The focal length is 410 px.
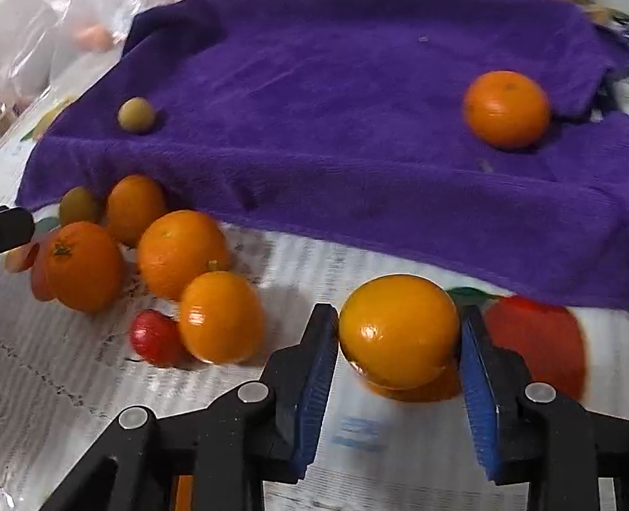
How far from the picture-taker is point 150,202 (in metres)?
0.18

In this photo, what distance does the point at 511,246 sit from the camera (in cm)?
13.1

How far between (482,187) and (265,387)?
94mm

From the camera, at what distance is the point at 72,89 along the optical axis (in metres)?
0.35

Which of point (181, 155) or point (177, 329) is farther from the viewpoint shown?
point (181, 155)

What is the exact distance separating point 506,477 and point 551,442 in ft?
0.04

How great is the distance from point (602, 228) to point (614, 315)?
38 millimetres

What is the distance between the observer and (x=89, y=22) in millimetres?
372

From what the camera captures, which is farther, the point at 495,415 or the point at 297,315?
the point at 297,315

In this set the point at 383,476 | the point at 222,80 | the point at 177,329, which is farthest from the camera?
the point at 222,80

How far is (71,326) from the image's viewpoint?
17.5cm

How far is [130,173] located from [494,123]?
0.18m

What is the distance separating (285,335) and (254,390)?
6.8cm

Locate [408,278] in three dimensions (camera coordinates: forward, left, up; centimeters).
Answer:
(11.1, -2.6, -0.7)

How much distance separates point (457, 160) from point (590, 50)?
0.366 ft

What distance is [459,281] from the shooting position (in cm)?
14.7

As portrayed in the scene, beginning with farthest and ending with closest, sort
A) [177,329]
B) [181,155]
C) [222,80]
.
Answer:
[222,80], [181,155], [177,329]

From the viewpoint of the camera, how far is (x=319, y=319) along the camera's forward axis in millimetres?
111

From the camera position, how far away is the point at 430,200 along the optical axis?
0.14 m

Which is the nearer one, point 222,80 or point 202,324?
point 202,324

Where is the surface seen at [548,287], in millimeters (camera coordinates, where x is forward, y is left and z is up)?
(129, -83, -13)

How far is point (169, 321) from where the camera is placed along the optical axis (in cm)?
14.6

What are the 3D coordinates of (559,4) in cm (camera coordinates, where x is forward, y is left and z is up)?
(20.4, -16.5, 17.6)
